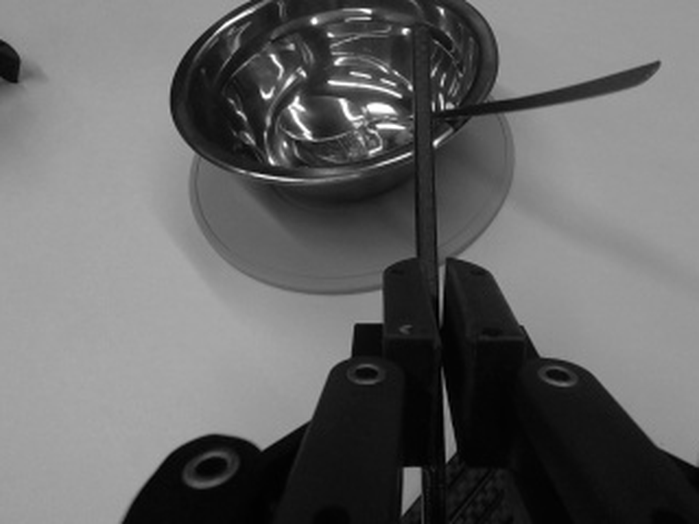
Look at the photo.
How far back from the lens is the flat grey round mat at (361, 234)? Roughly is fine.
21 cm.

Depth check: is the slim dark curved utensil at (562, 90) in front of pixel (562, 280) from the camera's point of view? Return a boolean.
True

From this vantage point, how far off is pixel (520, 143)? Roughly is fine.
23 cm.

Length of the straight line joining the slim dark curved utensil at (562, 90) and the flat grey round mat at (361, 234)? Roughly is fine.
10 cm.

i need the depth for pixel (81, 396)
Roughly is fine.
19 cm.

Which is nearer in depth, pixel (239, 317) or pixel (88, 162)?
Pixel (239, 317).

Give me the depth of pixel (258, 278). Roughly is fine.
21 cm.

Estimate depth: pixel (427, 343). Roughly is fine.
7 cm.

